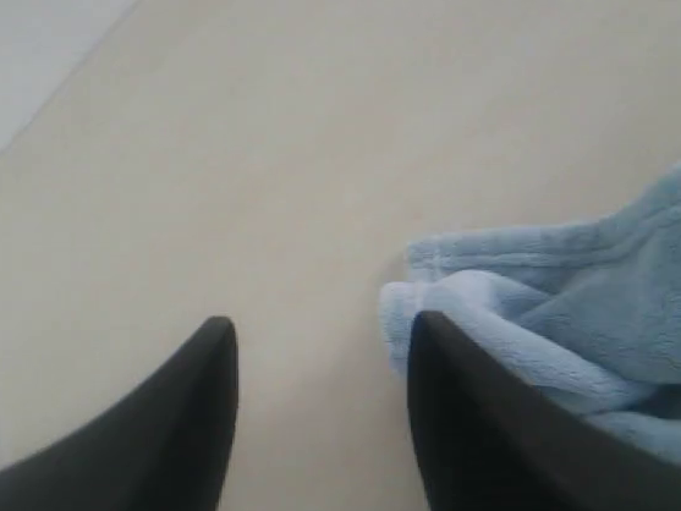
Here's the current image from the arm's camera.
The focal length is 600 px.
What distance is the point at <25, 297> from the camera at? It's roughly 59.7 cm from the lens.
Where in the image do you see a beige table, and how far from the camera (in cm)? <302, 142>, 43.7 cm
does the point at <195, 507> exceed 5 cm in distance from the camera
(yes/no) Yes.
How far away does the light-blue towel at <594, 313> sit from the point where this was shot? It's 26.5 cm away.
